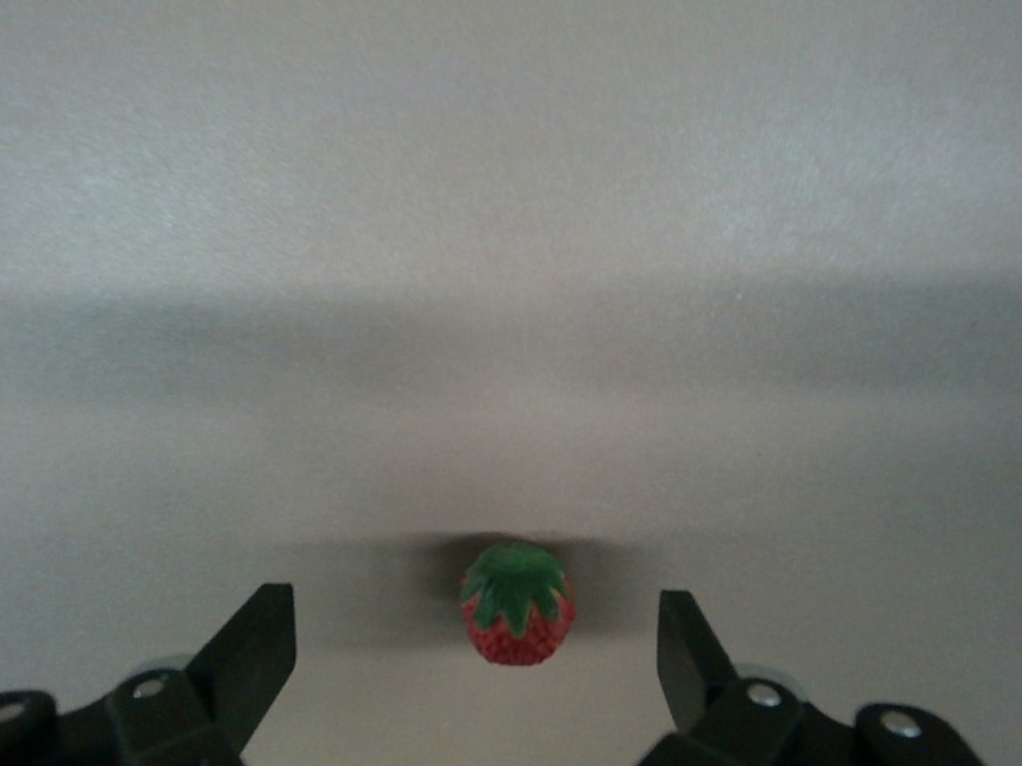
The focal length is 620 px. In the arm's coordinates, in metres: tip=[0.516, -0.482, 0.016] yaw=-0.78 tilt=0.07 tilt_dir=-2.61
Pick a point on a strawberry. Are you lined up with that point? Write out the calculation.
Strawberry: pixel (516, 589)
Where the gripper would land: (477, 623)
Offset right in the image ≈ 0.011 m
Offset up in the image ≈ 0.012 m
Image right, in the arm's axes = (cos(yaw), sin(yaw)) = (cos(-0.78), sin(-0.78)) = (0.711, -0.703)
Image up, in the arm's axes = (-sin(yaw), cos(yaw)) = (0.703, 0.711)
Move = offset right * image right + offset up * image up = 0.011 * (0.711, -0.703) + 0.012 * (0.703, 0.711) = (0.016, 0.001) m
Target = tip + move = (0.516, -0.482) + (0.016, 0.001) = (0.532, -0.481) m
Distance to move = sqrt(0.016^2 + 0.001^2) = 0.016 m
Lined up (within 0.02 m)? 0.016 < 0.02, so yes
